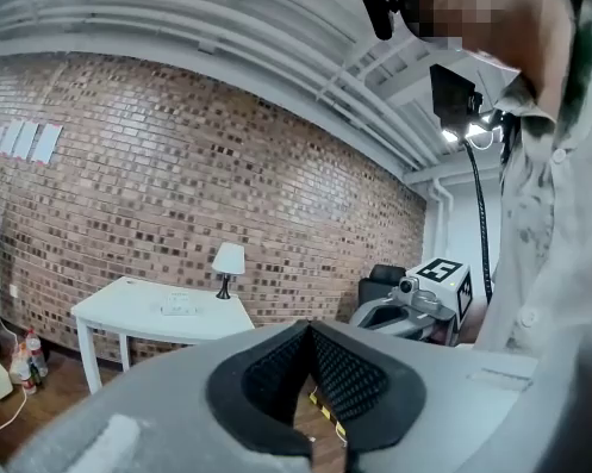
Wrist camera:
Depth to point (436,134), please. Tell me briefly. The scene depth at point (436,134) is 1.74 metres.
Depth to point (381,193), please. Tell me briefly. The distance from the camera to point (381,193) is 1.95 metres.
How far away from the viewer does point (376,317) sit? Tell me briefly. The range from the camera to point (376,317) is 0.22 metres.
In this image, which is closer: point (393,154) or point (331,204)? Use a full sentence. The nearer to the camera, of point (393,154) and point (331,204), is point (331,204).
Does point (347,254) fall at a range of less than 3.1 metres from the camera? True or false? true
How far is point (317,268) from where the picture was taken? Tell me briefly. Point (317,268) lies at roughly 1.54 metres from the camera.
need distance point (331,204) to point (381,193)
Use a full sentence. Measured point to point, point (331,204) and point (381,193) are 0.79 metres apart.
